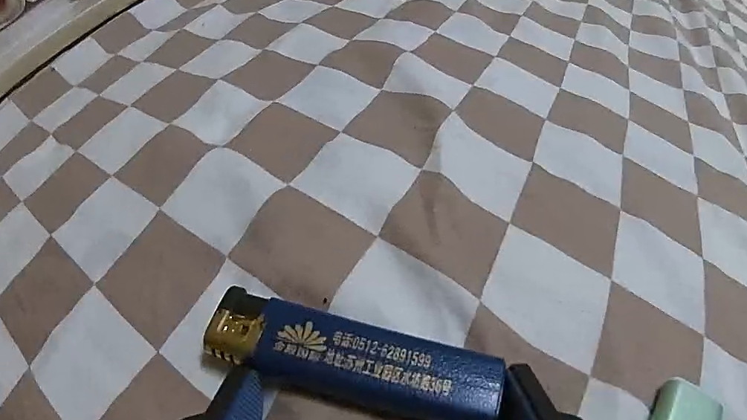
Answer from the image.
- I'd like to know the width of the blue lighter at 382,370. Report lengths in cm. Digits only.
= 2.0
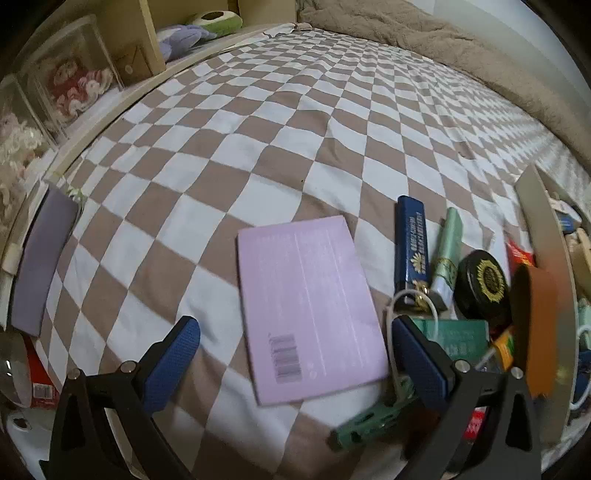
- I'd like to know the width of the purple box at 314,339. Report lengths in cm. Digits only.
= 6.5
